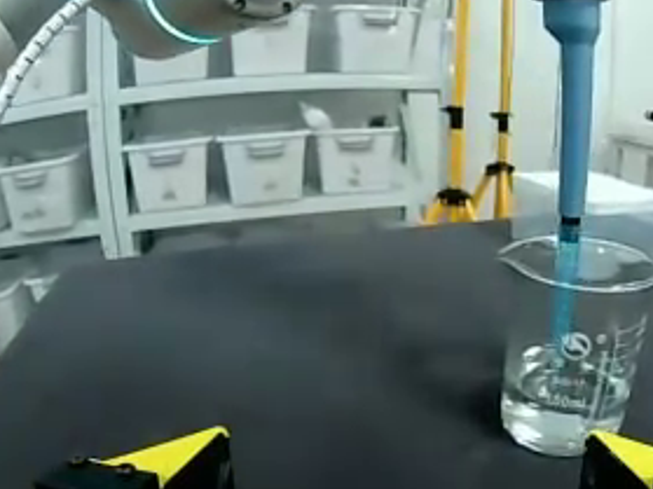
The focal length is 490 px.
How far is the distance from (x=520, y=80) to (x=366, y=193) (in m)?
1.102

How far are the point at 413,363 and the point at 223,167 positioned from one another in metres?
1.473

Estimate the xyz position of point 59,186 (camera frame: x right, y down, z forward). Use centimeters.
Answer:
(-87.6, -19.3, 143.5)

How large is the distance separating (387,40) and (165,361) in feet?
4.976

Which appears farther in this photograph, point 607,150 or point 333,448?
point 607,150

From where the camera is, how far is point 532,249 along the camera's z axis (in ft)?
0.644

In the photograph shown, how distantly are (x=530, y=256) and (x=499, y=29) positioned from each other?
226.8 centimetres

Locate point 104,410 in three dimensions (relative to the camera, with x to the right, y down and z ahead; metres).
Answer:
(-0.118, 0.083, 0.228)

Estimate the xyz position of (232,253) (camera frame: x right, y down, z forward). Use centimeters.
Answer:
(-8.9, 0.8, 46.2)

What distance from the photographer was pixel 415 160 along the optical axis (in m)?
2.096

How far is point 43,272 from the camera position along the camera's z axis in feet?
5.409

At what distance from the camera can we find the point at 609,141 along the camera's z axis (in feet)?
7.860

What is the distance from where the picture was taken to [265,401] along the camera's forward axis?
23.6 centimetres

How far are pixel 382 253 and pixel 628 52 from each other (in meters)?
2.692

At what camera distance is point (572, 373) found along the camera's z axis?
0.165m

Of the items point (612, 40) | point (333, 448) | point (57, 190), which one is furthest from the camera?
point (612, 40)

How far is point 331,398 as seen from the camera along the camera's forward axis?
236mm

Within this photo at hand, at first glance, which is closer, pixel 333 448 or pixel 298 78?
pixel 333 448

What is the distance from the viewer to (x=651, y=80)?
234.7 cm

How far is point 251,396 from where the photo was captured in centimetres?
24.0

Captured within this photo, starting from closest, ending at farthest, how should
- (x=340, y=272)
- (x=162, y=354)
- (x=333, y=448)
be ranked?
1. (x=333, y=448)
2. (x=162, y=354)
3. (x=340, y=272)

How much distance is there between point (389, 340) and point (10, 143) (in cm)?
208.4

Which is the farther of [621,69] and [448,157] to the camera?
[621,69]
